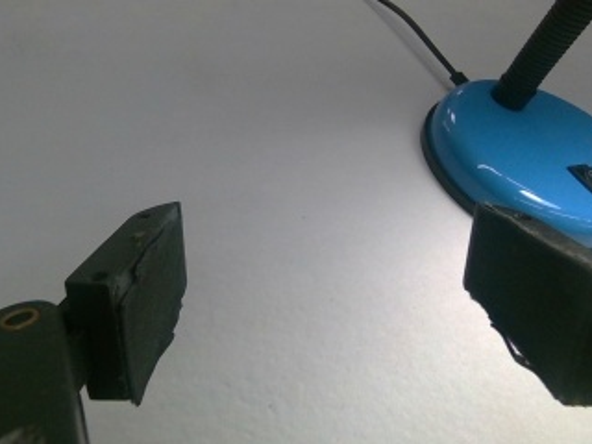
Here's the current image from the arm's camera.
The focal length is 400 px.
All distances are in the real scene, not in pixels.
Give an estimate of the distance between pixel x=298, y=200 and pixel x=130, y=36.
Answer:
18.0 centimeters
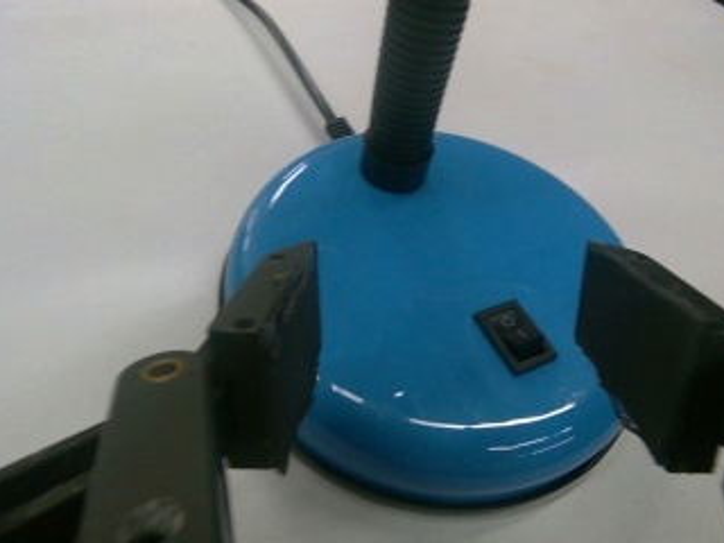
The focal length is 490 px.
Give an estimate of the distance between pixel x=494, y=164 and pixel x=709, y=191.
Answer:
13.5 centimeters
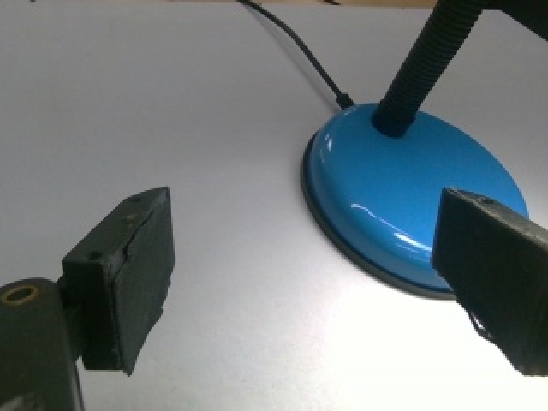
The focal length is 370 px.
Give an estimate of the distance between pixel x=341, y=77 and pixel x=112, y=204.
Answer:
22.5 centimeters
